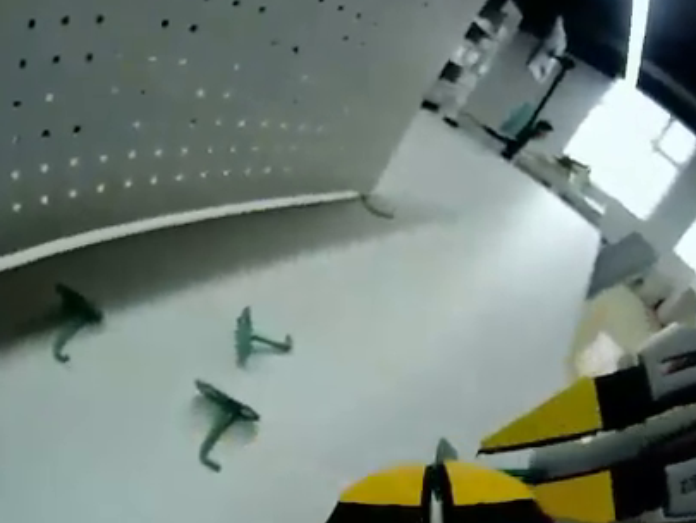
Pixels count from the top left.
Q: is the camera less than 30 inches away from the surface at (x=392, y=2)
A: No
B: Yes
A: B: Yes
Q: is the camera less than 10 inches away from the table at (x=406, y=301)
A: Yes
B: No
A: B: No
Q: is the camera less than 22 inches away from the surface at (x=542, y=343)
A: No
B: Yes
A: B: Yes
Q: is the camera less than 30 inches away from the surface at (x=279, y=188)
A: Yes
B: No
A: A: Yes
